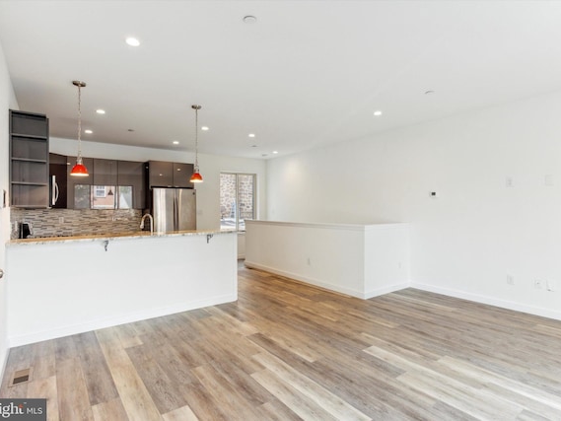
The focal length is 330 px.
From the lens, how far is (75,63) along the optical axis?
3.14m

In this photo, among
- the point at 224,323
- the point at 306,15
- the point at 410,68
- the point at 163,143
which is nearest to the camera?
the point at 306,15

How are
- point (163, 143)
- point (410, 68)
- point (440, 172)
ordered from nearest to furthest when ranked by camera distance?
1. point (410, 68)
2. point (440, 172)
3. point (163, 143)

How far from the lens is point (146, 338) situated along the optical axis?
3376mm

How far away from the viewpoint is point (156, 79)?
350cm

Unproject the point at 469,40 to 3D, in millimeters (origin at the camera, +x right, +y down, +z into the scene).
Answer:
(1537, -1376, 2617)

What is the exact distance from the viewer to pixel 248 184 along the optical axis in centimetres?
900

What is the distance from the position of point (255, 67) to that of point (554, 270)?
13.3ft

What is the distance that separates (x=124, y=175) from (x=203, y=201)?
6.19 feet

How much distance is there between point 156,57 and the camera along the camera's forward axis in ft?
9.90

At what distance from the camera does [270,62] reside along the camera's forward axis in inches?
122

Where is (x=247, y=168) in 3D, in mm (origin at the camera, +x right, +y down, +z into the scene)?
(-846, -1113, 8714)

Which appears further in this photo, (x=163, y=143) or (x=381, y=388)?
(x=163, y=143)

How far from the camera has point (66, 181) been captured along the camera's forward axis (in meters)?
5.94

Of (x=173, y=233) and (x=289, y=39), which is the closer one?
(x=289, y=39)

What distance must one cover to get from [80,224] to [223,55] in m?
4.97

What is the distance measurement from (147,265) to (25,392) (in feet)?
5.58

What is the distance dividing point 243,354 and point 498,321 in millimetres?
2895

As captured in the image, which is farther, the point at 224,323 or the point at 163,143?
the point at 163,143

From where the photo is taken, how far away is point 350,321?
3743mm

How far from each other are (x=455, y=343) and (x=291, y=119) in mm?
3627

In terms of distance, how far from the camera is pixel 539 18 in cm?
232

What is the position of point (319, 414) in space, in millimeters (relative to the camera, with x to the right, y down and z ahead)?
(254, 1306, 2103)
